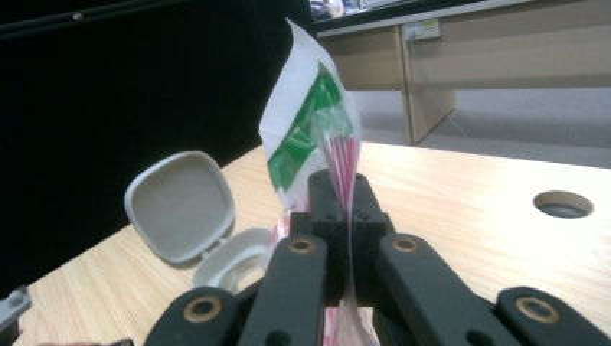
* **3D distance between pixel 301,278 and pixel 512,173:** 0.426 metres.
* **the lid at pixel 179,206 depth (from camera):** 0.235 metres.
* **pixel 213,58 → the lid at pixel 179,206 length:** 0.903 metres.
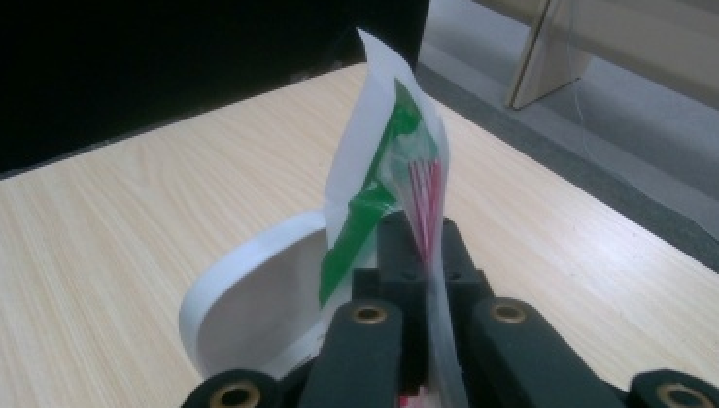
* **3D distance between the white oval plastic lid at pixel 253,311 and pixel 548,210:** 0.358 metres.
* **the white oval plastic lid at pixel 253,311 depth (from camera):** 0.152 metres.
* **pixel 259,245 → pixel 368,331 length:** 0.082 metres.
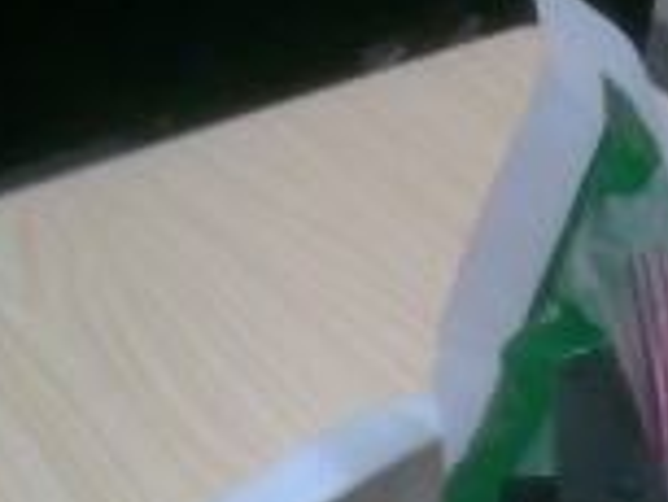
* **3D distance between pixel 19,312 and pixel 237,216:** 0.104 metres.
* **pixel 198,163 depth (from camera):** 0.510 metres.
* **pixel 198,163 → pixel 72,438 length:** 0.176 metres.
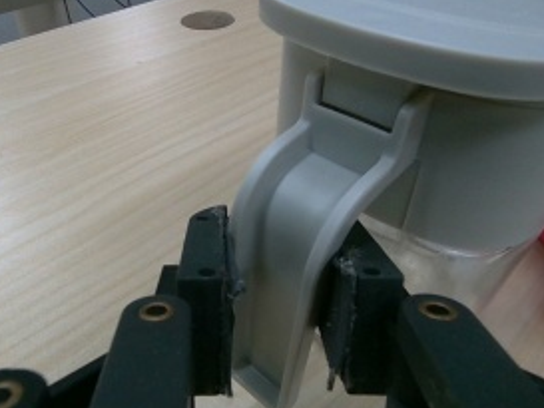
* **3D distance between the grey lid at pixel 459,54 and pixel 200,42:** 0.323 metres.
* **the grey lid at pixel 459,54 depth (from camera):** 0.062 metres.
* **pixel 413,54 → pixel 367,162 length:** 0.021 metres.
